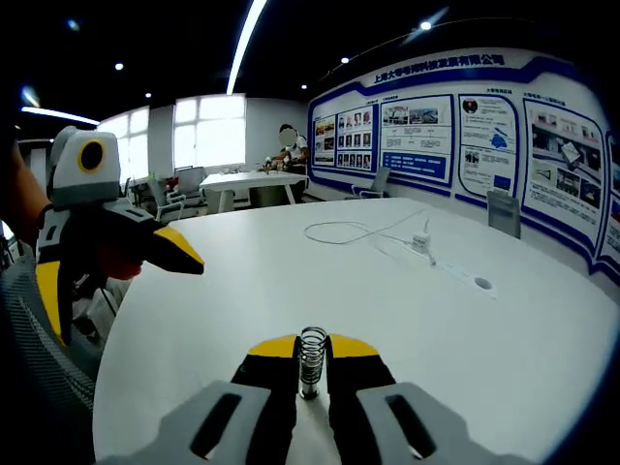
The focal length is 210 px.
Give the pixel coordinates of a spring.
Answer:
[311, 360]

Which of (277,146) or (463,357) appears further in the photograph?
(277,146)

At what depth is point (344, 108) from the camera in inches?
121.21

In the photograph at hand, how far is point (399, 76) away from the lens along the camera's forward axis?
189.7cm

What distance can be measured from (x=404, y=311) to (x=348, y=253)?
18.6 cm

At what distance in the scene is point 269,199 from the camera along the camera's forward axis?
2.780 meters

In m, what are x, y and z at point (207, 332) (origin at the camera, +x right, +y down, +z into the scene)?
(-0.122, 0.108, 0.195)

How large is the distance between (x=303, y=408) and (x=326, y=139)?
13.906ft

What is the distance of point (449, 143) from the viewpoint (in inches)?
64.75

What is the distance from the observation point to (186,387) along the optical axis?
124 mm

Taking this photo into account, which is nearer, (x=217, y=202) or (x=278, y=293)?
(x=278, y=293)

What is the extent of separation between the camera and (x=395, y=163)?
95.08 inches

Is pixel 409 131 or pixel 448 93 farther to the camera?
pixel 409 131

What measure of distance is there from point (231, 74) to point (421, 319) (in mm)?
3952

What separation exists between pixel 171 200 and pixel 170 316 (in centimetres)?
251.6

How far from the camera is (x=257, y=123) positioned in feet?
12.756

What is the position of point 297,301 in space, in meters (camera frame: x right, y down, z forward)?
(-0.021, 0.083, 0.263)

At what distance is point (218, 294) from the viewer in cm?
26.5
